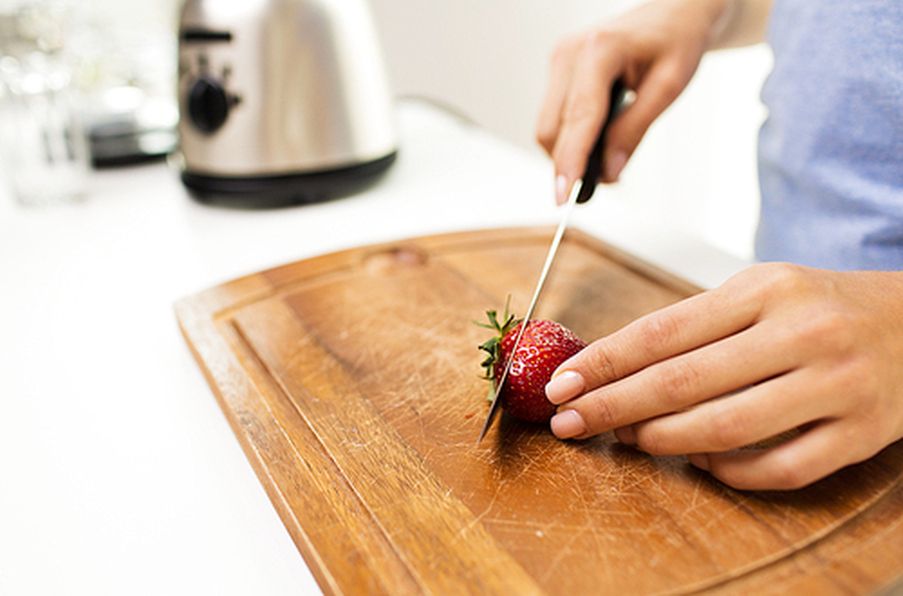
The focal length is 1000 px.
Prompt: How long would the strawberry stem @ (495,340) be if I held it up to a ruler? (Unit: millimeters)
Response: Estimated 41 mm.

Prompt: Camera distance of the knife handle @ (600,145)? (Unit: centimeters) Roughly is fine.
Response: 49 cm, roughly.

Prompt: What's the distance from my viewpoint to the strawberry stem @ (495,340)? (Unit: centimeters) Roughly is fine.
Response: It's roughly 39 cm from the lens.

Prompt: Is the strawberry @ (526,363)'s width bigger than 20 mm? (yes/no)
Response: Yes.

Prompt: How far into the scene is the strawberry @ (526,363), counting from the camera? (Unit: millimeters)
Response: I'd say 376 mm.

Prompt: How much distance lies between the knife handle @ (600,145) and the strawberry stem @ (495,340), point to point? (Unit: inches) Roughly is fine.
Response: About 6 in, straight-line.

